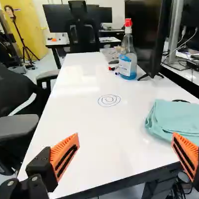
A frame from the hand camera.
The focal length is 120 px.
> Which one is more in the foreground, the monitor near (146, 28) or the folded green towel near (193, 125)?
The folded green towel
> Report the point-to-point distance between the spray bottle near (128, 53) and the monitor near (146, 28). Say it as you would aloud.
One hundred thirty-one millimetres
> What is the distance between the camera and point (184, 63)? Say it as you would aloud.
Seven hundred seventy-one millimetres
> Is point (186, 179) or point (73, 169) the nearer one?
Point (73, 169)
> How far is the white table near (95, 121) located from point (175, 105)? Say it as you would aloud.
Two hundred eighty millimetres
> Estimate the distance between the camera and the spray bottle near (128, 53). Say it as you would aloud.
Five hundred eighty-two millimetres
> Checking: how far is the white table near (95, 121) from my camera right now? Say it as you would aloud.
Three hundred fifty-nine millimetres
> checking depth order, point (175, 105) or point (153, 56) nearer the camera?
Point (175, 105)
